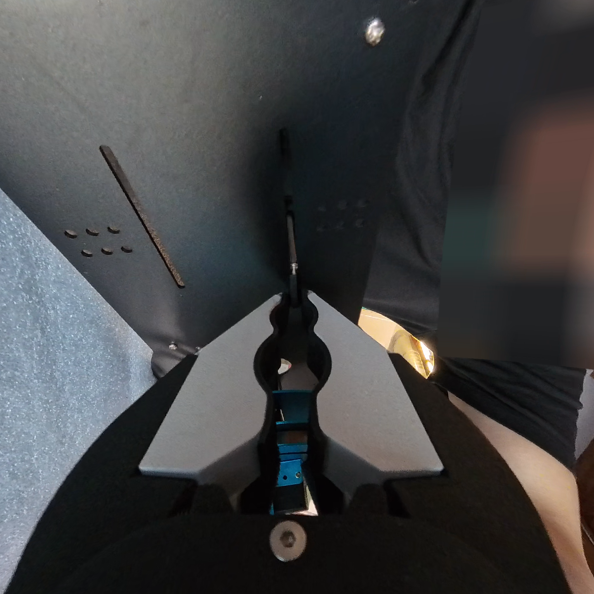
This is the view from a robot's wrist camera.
> Estimate depth: the thin black stem @ (291, 233). [cm] Leave out the unit.
12.8
> Judge whether the dark metal panel @ (187, 112) lies more than 6 cm away from the camera.
Yes
> Is pixel (183, 36) further away from the camera than pixel (308, 383)?
No
> Now find how far pixel (244, 451) is from the thin black stem @ (291, 233). [cm] Leave out the unit.
8.6
> What's the distance to pixel (332, 369) from the camera position? [cm] Leave out the unit.
8.8
